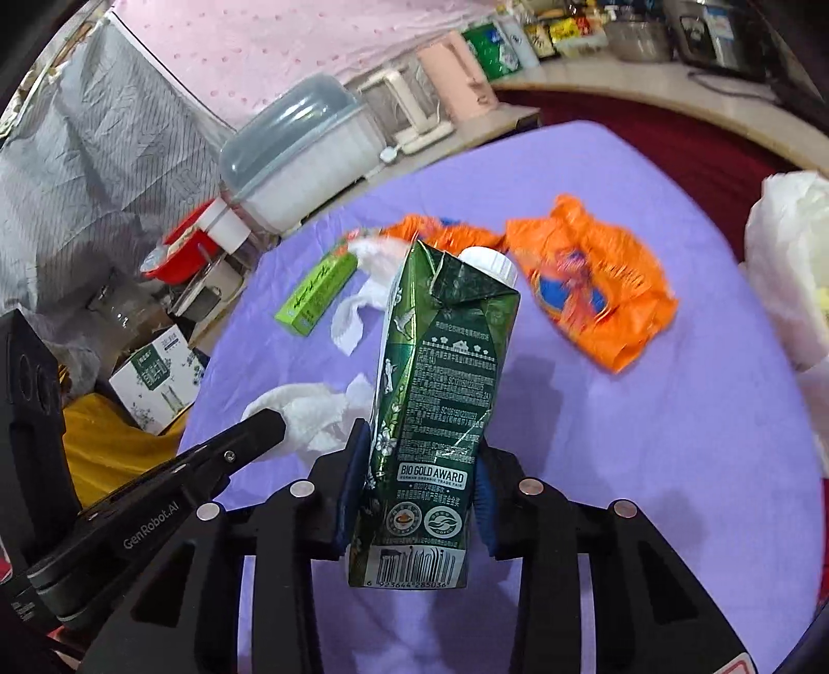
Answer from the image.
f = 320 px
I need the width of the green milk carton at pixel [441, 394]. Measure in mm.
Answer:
~35 millimeters.
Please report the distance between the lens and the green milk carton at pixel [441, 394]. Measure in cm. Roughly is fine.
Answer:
~10 centimeters.
